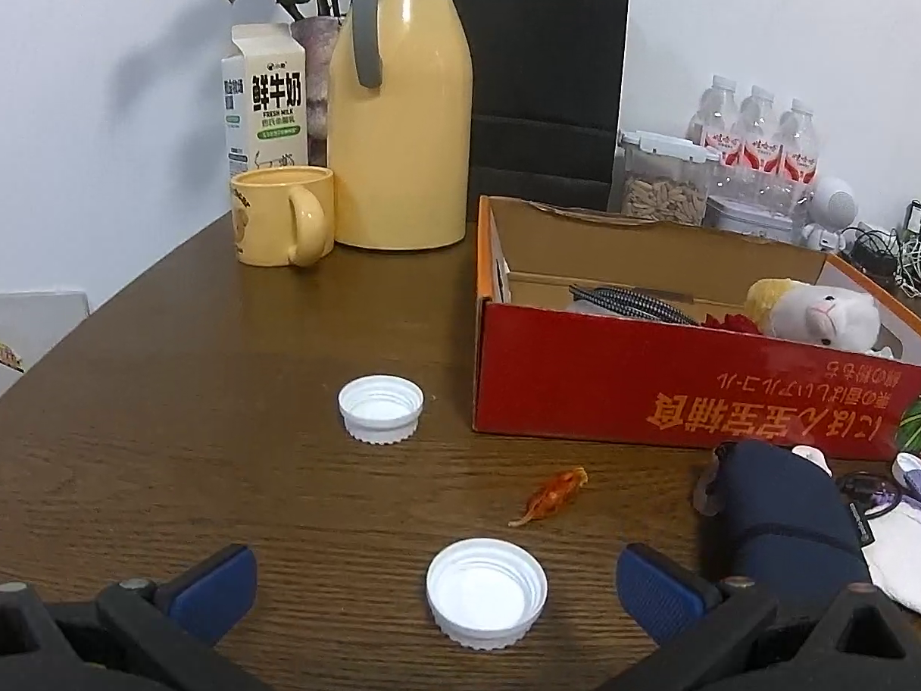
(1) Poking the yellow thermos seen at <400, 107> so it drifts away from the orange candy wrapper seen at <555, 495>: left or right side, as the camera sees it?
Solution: Right
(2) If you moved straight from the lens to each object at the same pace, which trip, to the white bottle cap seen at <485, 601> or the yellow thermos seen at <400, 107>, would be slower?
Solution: The yellow thermos
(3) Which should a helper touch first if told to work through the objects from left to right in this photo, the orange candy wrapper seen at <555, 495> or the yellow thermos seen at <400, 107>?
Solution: The yellow thermos
